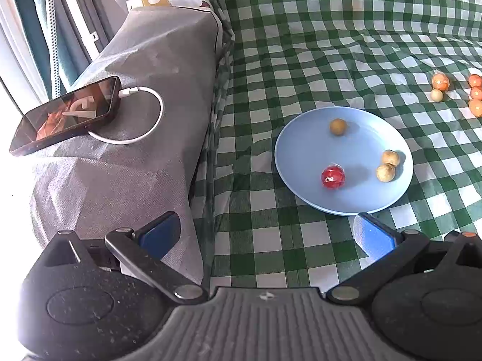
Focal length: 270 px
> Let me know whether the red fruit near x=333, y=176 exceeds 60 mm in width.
Nope.
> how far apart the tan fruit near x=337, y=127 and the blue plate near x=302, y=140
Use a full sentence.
The tan fruit near x=337, y=127 and the blue plate near x=302, y=140 sit about 61 mm from each other.
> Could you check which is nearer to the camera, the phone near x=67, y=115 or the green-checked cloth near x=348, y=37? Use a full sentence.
Looking at the phone near x=67, y=115 and the green-checked cloth near x=348, y=37, what sits nearer the lens is the phone.
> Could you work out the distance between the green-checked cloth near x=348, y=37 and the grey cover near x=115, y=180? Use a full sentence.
The vector from the green-checked cloth near x=348, y=37 to the grey cover near x=115, y=180 has a length of 610 mm.
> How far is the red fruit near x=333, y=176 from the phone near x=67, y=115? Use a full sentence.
The phone near x=67, y=115 lies at a distance from the red fruit near x=333, y=176 of about 325 mm.
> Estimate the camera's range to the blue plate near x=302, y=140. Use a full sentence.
The blue plate near x=302, y=140 is at a depth of 397 mm.
